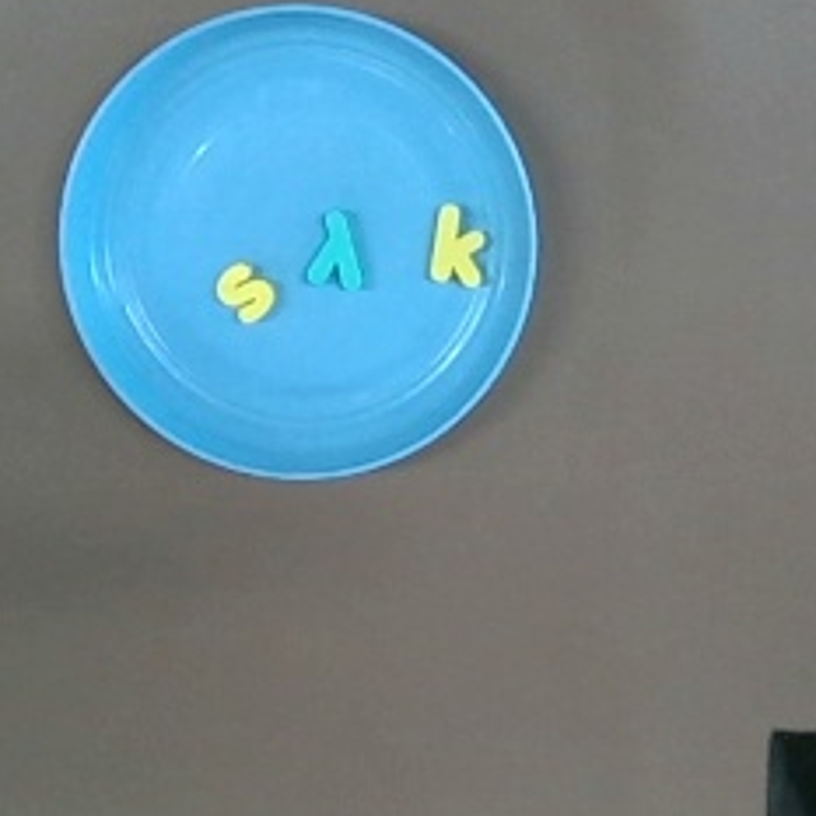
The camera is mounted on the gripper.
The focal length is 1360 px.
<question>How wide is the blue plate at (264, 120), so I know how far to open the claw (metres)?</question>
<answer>Just about 0.199 metres.</answer>
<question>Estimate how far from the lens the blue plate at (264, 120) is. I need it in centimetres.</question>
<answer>57.3 centimetres, roughly.</answer>
